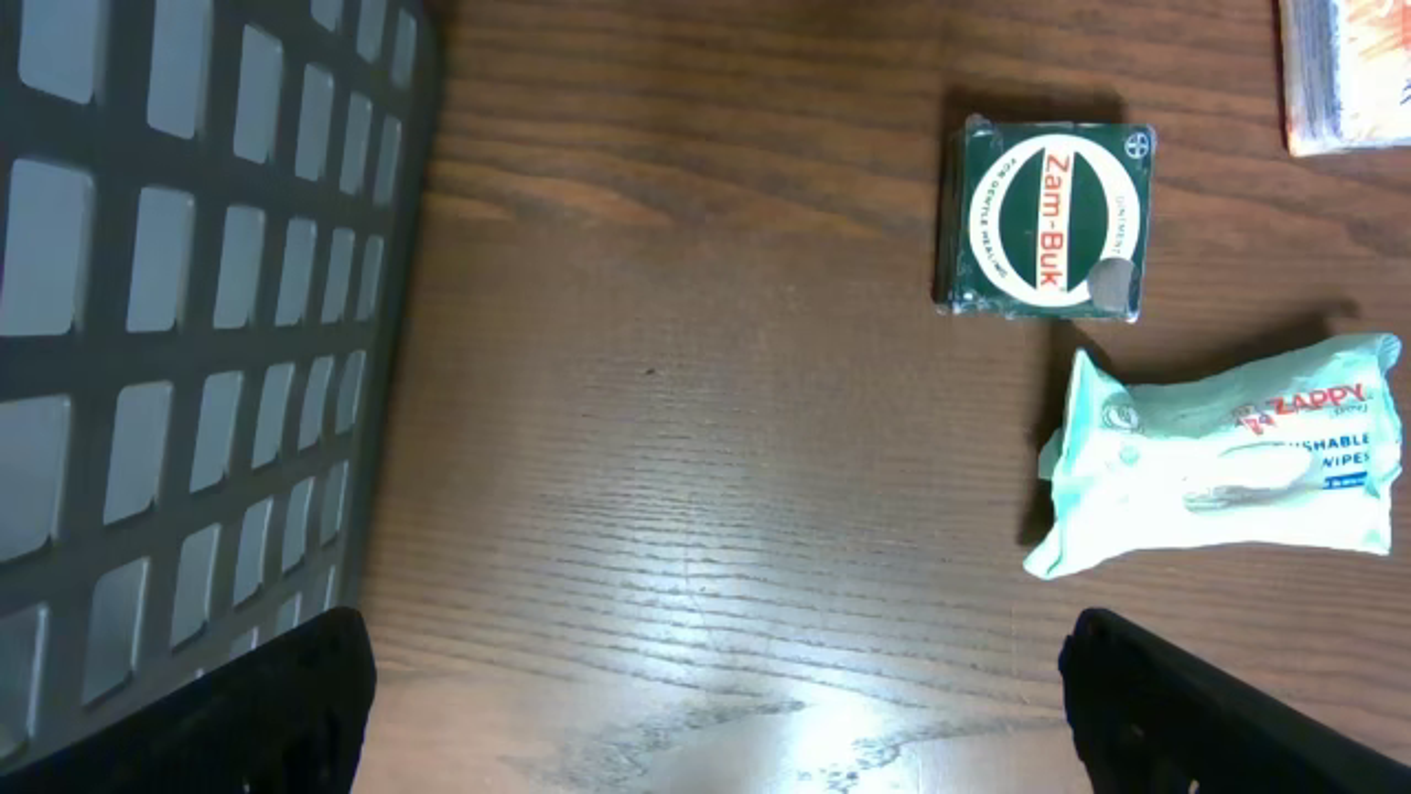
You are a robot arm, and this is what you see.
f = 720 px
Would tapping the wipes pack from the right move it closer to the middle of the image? yes
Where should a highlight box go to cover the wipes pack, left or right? right
